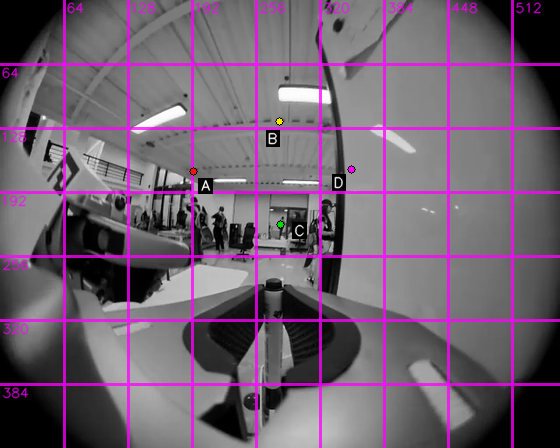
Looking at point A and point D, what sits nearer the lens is point D.
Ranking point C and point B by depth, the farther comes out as point C.
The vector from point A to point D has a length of 4.68 meters.
